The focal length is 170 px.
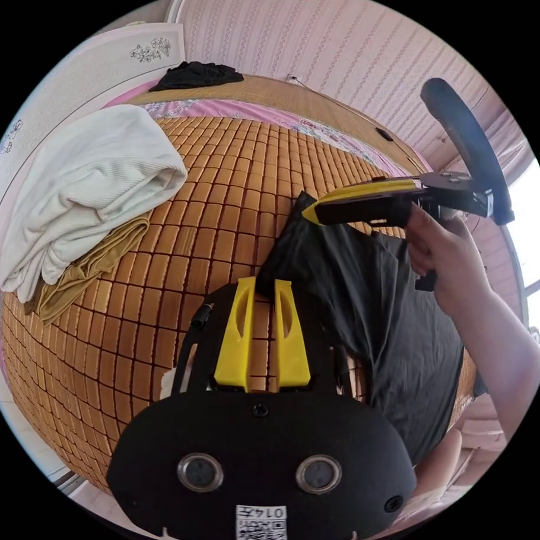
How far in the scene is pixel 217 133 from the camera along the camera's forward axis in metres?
0.310

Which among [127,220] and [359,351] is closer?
[127,220]

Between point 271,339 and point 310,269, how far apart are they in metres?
0.105

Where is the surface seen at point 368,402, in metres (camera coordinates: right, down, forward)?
(0.151, 0.197, 0.178)

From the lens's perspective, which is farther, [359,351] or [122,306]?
[359,351]

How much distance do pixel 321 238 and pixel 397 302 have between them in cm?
19.7

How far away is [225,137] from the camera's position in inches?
12.10

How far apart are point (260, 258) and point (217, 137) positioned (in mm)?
320

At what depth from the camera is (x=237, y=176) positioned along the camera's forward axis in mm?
262

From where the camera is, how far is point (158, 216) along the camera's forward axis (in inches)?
7.96

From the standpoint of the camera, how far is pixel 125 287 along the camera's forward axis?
16.1cm

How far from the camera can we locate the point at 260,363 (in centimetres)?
17.2

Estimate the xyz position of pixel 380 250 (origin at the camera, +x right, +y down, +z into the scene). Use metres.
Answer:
(0.204, -0.039, 0.269)

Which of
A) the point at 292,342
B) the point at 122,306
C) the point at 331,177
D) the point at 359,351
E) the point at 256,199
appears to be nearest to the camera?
the point at 292,342

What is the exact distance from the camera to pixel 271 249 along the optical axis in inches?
8.90

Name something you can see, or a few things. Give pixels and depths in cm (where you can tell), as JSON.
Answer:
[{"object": "folded white cloth", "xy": [92, 184]}, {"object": "black short sleeve shirt", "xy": [389, 308], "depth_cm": 23.8}, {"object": "woven bamboo mat", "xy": [229, 166], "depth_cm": 26.9}]

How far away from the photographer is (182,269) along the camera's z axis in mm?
187

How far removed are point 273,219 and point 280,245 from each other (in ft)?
0.160
